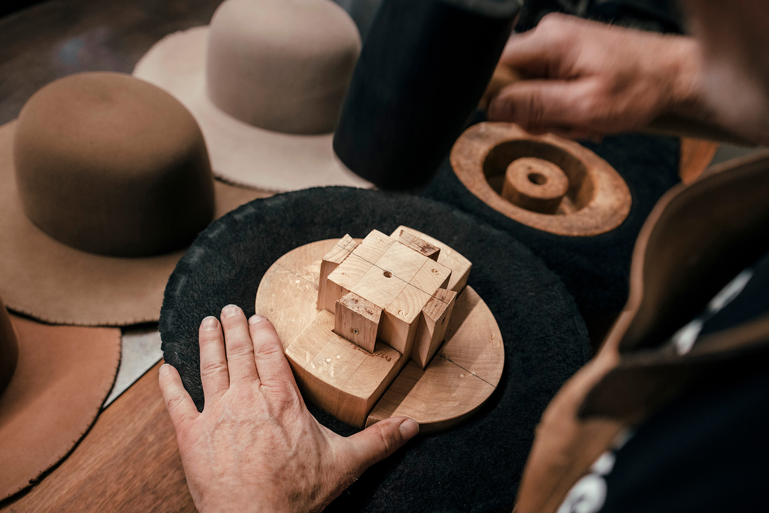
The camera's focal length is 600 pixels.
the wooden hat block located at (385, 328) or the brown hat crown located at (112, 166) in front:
the wooden hat block
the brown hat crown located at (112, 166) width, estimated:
0.181 m
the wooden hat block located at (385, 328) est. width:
0.175 m
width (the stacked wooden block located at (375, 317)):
0.093 m
